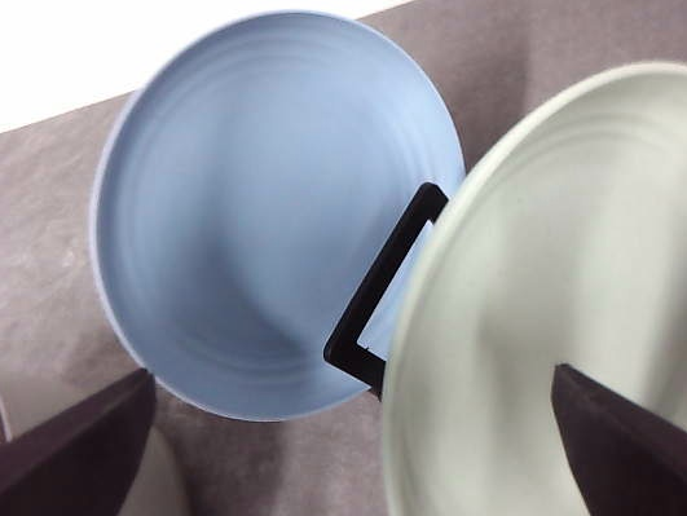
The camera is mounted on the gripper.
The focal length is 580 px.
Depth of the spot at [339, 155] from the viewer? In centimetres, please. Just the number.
31.3
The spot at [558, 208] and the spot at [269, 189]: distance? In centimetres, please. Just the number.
15.3
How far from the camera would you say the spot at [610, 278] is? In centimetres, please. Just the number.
21.5
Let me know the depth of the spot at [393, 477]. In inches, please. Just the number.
6.1
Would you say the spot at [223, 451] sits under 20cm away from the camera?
no
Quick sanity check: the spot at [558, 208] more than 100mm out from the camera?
yes
